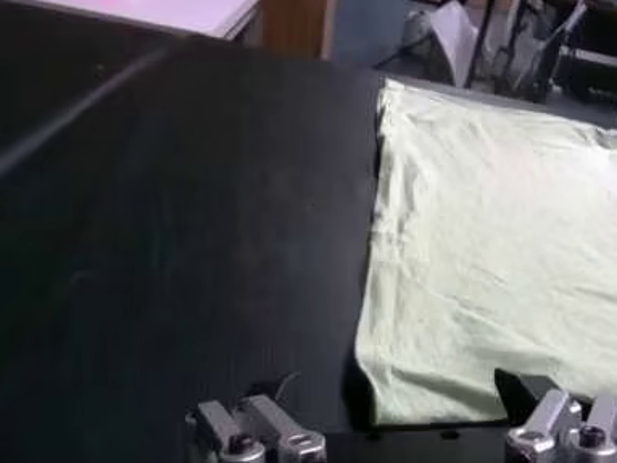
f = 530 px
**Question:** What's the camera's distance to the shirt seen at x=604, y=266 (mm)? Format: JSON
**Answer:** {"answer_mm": 341}

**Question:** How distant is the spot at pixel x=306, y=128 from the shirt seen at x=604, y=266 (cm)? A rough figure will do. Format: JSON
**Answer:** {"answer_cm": 27}

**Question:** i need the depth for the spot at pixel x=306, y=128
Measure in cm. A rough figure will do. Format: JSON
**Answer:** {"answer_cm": 47}

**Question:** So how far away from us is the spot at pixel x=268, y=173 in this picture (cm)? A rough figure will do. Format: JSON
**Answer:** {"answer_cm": 40}

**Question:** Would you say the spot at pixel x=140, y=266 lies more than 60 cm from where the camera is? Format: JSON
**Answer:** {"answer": false}

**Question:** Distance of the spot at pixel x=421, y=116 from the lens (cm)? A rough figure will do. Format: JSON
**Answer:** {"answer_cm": 53}

